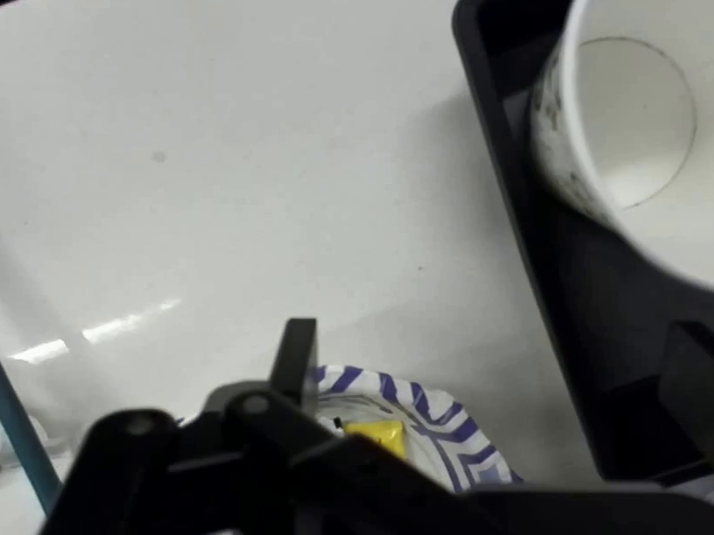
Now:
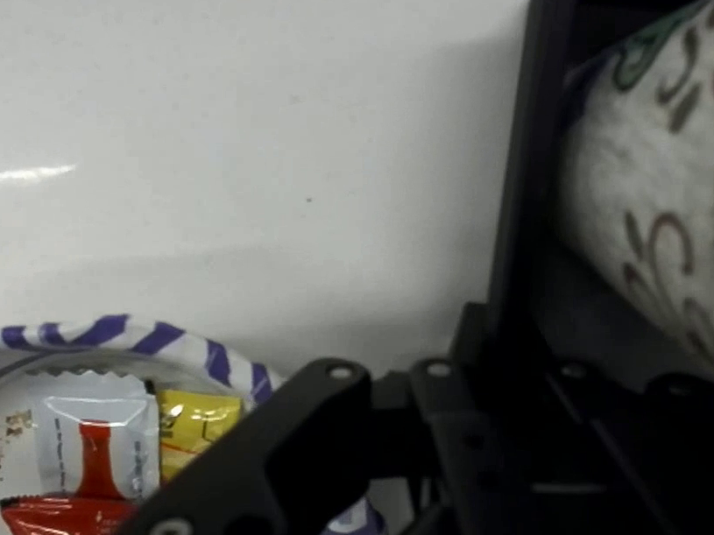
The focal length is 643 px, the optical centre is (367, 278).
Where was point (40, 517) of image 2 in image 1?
hidden
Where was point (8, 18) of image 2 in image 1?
[208, 198]
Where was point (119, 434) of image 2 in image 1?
hidden
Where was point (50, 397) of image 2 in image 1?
hidden
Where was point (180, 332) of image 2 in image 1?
[360, 370]
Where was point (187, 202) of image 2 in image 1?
[338, 288]
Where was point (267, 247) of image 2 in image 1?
[397, 307]
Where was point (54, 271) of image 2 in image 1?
[259, 356]
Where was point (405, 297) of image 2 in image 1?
[503, 322]
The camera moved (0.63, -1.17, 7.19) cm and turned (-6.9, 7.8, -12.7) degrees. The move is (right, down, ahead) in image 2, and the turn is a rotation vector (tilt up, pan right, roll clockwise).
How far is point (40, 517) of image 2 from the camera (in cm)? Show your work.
In image 1: hidden, so can't triangulate
Depth: about 17.9 cm
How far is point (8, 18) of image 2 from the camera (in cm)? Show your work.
In image 1: (208, 198)
Lens distortion: small
Corrected for the turn = (208, 198) rotated by (6.9, -7.8, 12.7) degrees = (139, 67)
Shift in x = 139 - 8 = 131 px
Pixels from centre = 139 - 367 = -228 px
Depth = (focal length * move right - pixels from centre * move ahead) / shift = (643 * 0.63 - (-228) * 7.19) / 131 = (405.09 - (-1639.32)) / 131 = 2044.41 / 131 = 15.6 cm
